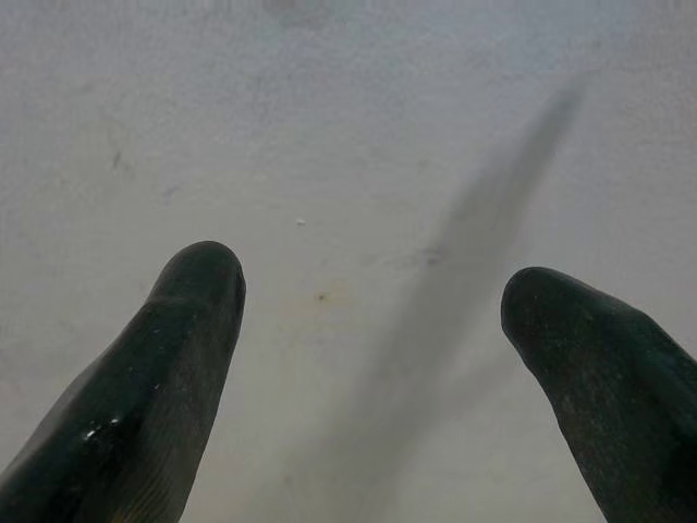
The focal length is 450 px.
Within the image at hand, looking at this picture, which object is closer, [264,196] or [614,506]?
[614,506]

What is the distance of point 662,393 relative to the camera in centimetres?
6.0

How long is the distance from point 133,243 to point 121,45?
0.373 feet

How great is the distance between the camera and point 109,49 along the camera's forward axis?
206 mm

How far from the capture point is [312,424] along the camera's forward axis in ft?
1.20

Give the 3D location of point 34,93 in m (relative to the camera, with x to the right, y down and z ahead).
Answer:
(-0.158, -0.082, 0.218)

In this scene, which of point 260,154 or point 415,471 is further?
point 415,471

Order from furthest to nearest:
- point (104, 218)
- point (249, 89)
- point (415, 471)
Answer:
point (415, 471), point (104, 218), point (249, 89)

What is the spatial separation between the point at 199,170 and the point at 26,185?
0.330 ft

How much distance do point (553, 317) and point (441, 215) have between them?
17.6cm

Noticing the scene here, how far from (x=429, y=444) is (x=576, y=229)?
22.5 centimetres

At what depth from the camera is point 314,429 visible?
37.1 cm

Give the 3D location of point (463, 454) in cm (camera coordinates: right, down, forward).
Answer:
(9.8, 17.3, 38.9)

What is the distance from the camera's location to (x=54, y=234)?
26.6 centimetres

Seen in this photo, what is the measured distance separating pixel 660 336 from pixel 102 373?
84 mm

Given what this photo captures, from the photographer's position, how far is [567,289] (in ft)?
0.28

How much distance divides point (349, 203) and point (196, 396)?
0.19m

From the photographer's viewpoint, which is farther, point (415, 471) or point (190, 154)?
point (415, 471)

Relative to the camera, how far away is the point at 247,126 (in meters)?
0.23

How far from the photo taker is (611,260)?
10.68 inches

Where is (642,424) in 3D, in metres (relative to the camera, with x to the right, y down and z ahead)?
(0.041, 0.024, 0.063)

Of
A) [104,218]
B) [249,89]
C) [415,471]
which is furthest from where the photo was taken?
[415,471]

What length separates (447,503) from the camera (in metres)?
0.44
